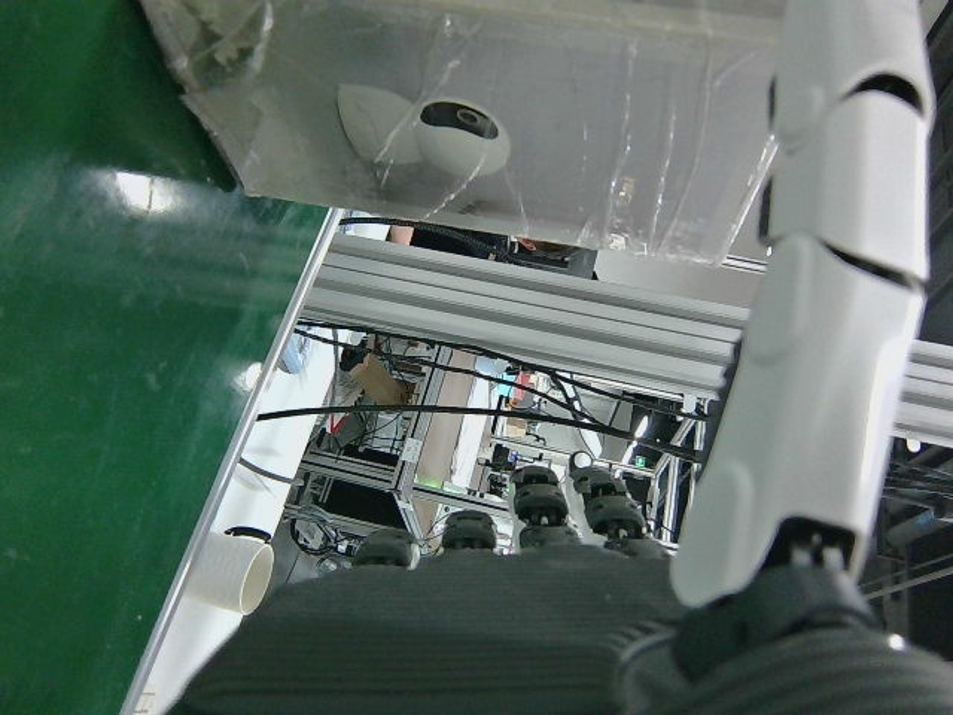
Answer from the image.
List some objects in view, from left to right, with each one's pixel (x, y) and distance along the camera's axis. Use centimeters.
1. white cup: [233, 572]; 80.5 cm
2. white camera device: [460, 137]; 17.8 cm
3. clear plastic box: [636, 127]; 16.4 cm

